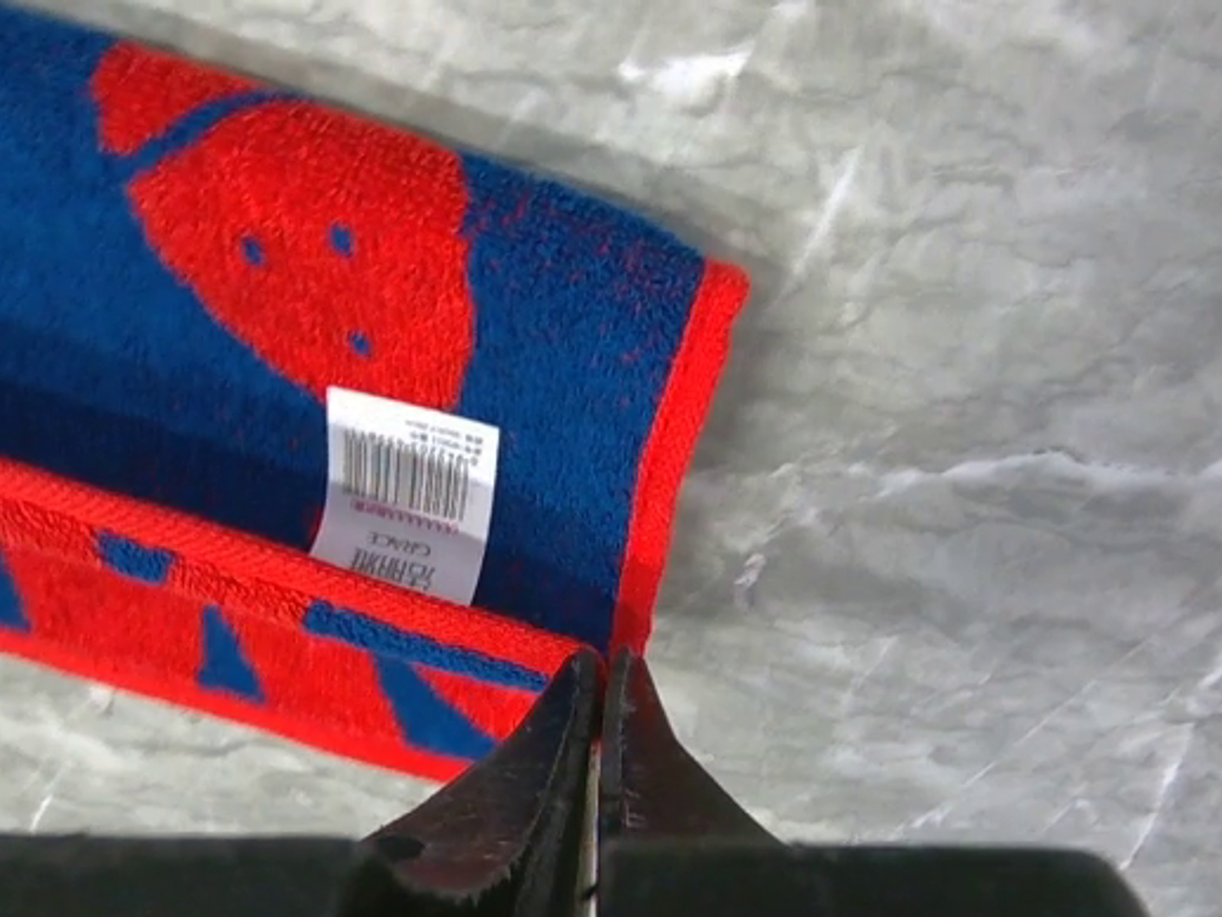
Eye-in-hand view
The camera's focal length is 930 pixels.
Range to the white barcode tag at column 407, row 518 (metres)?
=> 0.154 m.
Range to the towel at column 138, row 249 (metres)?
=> 0.137 m.
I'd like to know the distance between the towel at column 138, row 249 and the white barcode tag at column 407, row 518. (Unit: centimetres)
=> 5.6 cm.
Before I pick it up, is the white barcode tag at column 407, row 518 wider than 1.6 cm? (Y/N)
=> Y.
